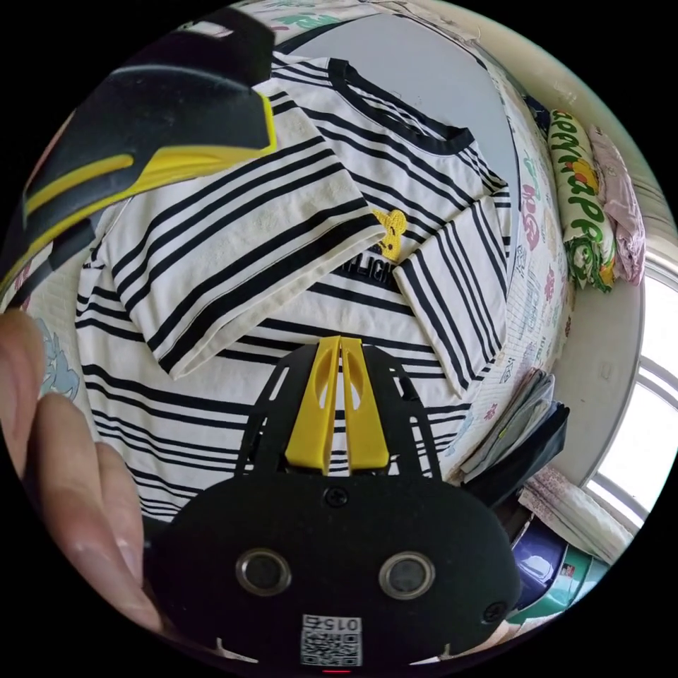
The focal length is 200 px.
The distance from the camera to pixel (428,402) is 33.5 cm.
